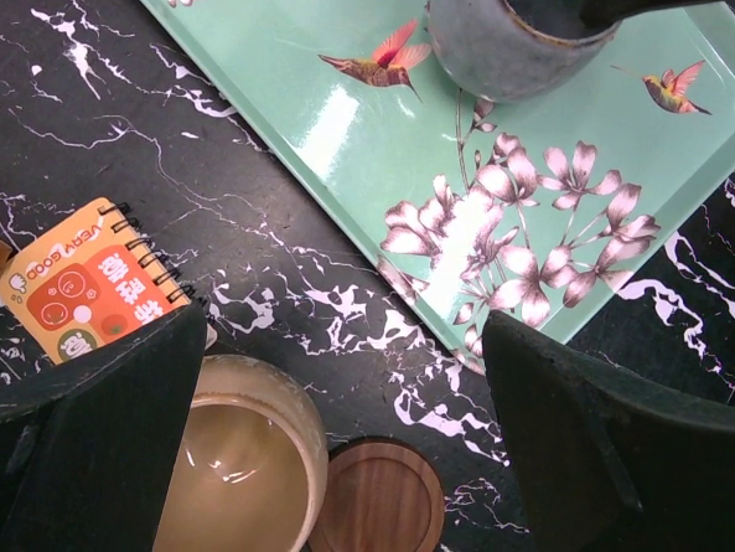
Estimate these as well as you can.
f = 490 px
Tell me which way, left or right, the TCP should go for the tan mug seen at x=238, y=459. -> Left
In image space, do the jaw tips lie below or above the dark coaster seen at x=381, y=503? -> Above
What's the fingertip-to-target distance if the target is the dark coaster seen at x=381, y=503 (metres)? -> 0.201 metres
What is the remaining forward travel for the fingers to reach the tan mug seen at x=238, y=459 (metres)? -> 0.010 metres
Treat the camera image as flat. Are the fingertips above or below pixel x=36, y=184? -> Below
